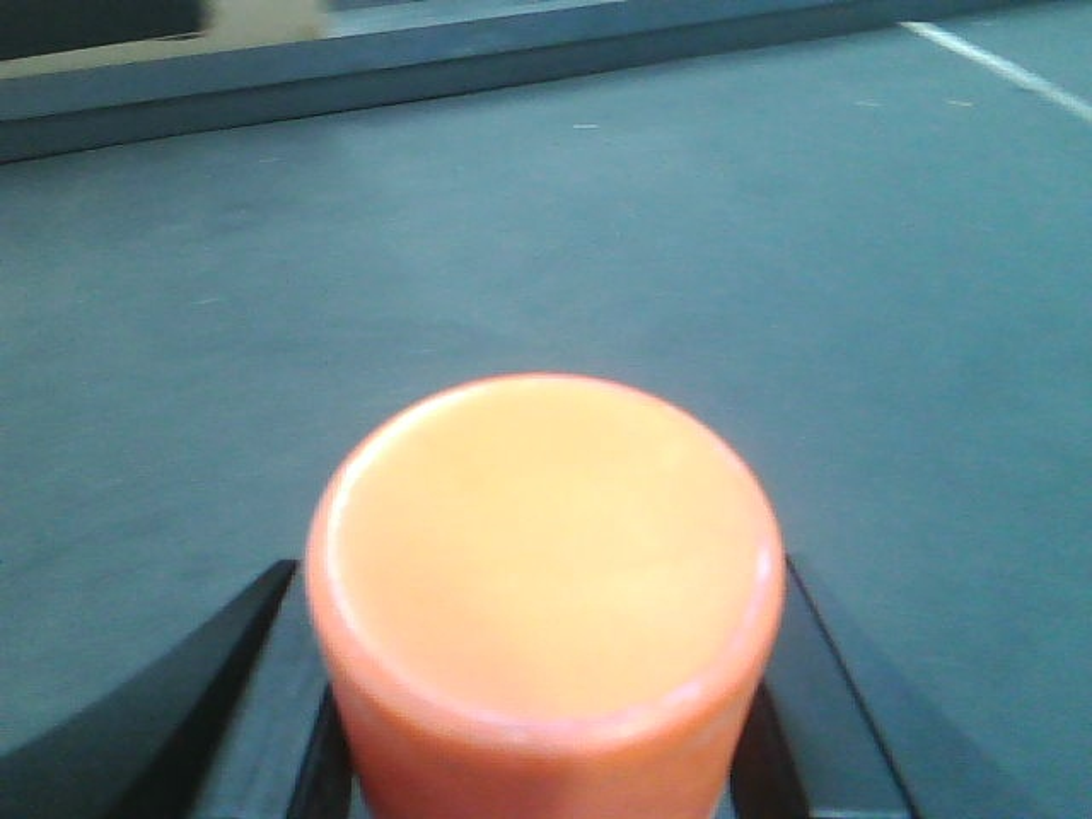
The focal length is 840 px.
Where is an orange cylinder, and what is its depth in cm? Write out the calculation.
Pixel: (548, 562)
Opposite edges: (309, 596), (782, 596)
Size in the image = 782 - 309 = 473 px
Physical size ~ 4.6 cm
Depth = focal length * physical size / size in the image = 840 * 4.6 / 473 = 8.2 cm
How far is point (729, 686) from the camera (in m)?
0.07
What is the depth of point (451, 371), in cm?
58.8
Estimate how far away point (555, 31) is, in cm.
85.7
